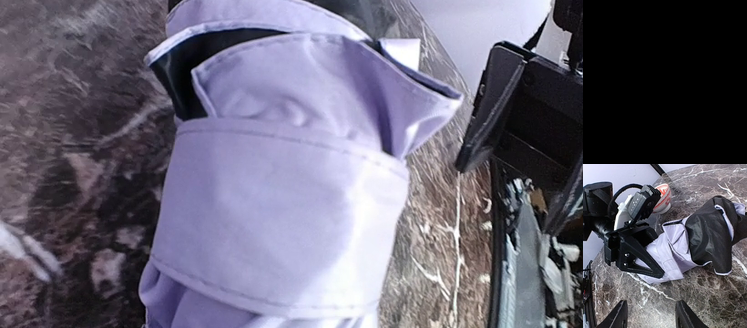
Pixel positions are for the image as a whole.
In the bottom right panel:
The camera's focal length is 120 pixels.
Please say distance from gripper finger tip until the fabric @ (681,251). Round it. About 7 cm straight-line.
